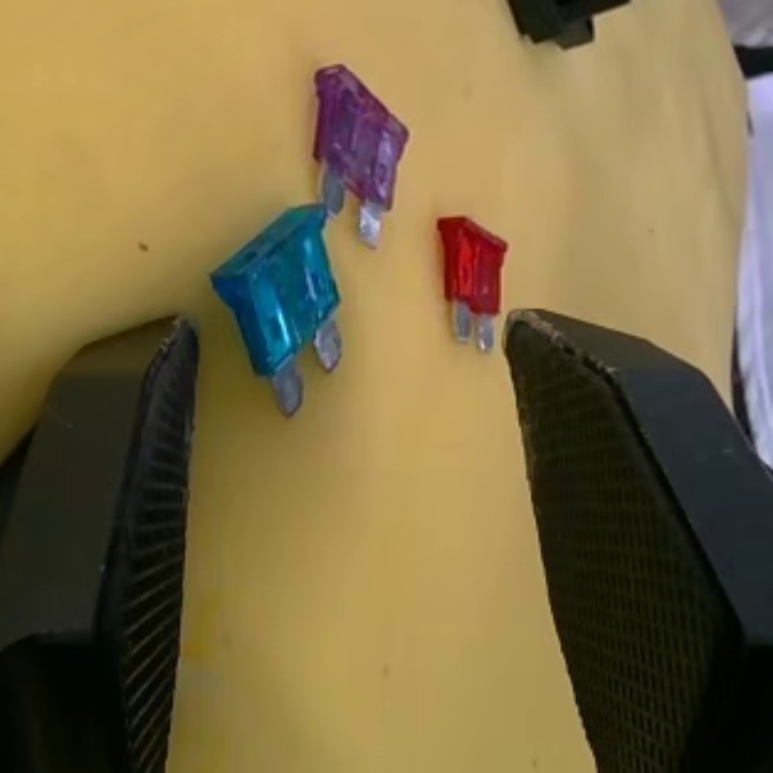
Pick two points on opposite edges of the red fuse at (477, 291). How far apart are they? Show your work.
True size ≈ 2.1 cm
Endpoints: (471, 219), (483, 349)
Size in pixels = √((483 - 471)² + (349 - 219)²) = 131 px
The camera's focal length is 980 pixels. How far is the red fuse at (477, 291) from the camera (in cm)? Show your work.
Distance from the camera = focal length × true size / size in pixels = 980 × 2.1 / 131 = 15.7 cm
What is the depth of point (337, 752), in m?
0.100
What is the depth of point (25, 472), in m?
0.066
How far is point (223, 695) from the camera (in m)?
0.088
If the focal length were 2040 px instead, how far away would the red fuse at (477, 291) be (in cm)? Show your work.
Distance from the camera = focal length × true size / size in pixels = 2040 × 2.1 / 131 = 32.7 cm
